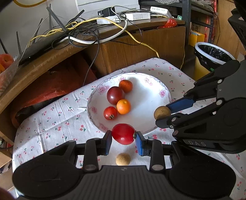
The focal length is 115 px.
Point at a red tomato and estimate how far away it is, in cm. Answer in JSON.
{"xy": [123, 134], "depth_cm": 14.0}
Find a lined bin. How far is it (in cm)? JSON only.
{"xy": [214, 53], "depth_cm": 48.6}
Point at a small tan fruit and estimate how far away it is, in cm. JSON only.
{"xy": [123, 159], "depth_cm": 17.2}
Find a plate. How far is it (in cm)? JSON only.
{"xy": [167, 92], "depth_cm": 23.4}
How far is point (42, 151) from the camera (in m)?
0.20
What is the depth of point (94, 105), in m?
0.25
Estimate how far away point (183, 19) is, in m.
0.40
